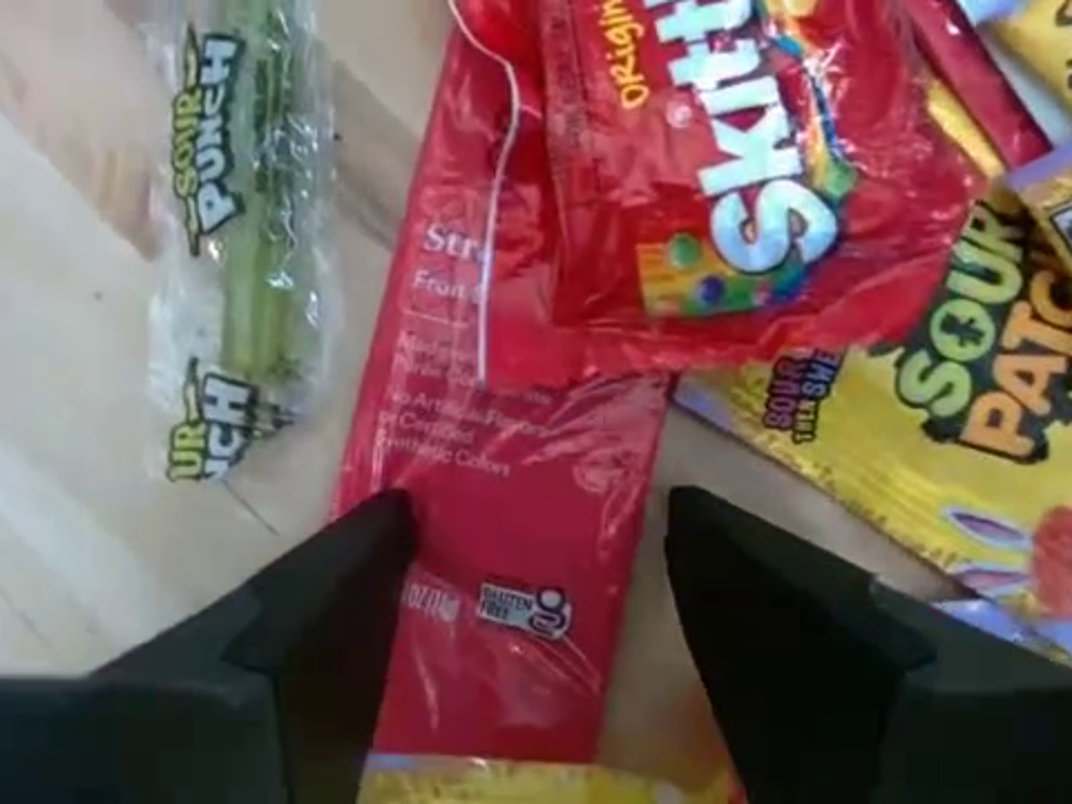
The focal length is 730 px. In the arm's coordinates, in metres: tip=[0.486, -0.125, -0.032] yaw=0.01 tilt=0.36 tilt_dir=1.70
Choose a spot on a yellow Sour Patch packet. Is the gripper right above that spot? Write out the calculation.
Yellow Sour Patch packet: at (1015, 425)
Where the gripper would land: (546, 525)
Error right in the image ≈ 0.058 m
Error up in the image ≈ 0.015 m
Image right, in the arm's axes = (cos(yaw), sin(yaw)) = (cos(0.01), sin(0.01)) = (1.000, 0.010)
Image up, in the arm's axes = (-sin(yaw), cos(yaw)) = (-0.010, 1.000)
Move = error right · image right + error up · image up = 0.058 · (1.000, 0.010) + 0.015 · (-0.010, 1.000) = (0.058, 0.016) m
New position = tip + move = (0.486, -0.125) + (0.058, 0.016) = (0.544, -0.109) m
Length of the move = √(0.058² + 0.016²) = 0.060 m
Lined up (within 0.02 m)? 0.060 ≥ 0.02, so no
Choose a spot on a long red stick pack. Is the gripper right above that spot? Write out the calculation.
Long red stick pack: at (501, 537)
Where the gripper would land: (546, 525)
Error right in the image ≈ -0.007 m
Error up in the image ≈ -0.001 m
Image right, in the arm's axes = (cos(yaw), sin(yaw)) = (cos(0.01), sin(0.01)) = (1.000, 0.010)
Image up, in the arm's axes = (-sin(yaw), cos(yaw)) = (-0.010, 1.000)
Move = error right · image right + error up · image up = -0.007 · (1.000, 0.010) + (-0.001) · (-0.010, 1.000) = (-0.007, -0.001) m
New position = tip + move = (0.486, -0.125) + (-0.007, -0.001) = (0.479, -0.126) m
Length of the move = √((-0.007)² + (-0.001)²) = 0.007 m
Lined up (within 0.02 m)? 0.007 < 0.02, so yes
